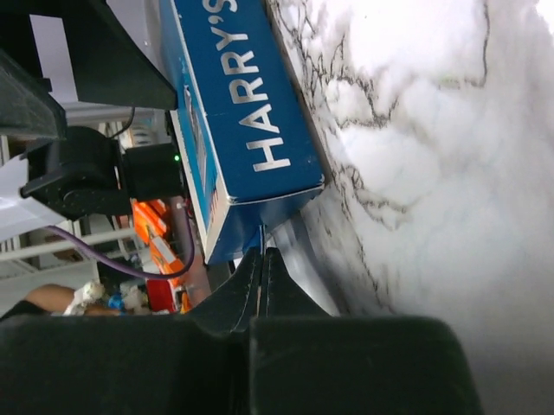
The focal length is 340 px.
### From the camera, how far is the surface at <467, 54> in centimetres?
6.4 cm

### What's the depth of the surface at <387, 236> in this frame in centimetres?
9.7 cm

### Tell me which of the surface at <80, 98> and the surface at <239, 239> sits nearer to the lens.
the surface at <239, 239>

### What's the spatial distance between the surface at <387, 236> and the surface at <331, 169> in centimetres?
3.2 cm

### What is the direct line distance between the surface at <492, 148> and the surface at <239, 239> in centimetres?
10.9 cm

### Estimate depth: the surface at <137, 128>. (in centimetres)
63.8 cm

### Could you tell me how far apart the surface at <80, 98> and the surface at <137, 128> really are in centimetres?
44.0 cm

